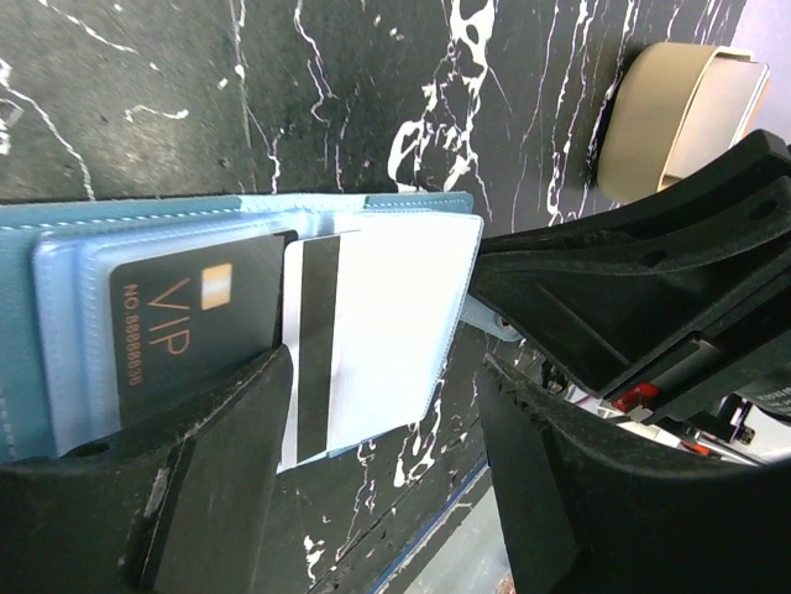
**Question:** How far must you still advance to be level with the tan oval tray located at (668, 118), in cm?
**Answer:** About 17.7 cm.

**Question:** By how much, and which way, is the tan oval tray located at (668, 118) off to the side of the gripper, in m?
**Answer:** 0.162 m right.

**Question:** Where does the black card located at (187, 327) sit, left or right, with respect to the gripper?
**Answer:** Left.

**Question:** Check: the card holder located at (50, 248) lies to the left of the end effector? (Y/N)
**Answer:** Y.

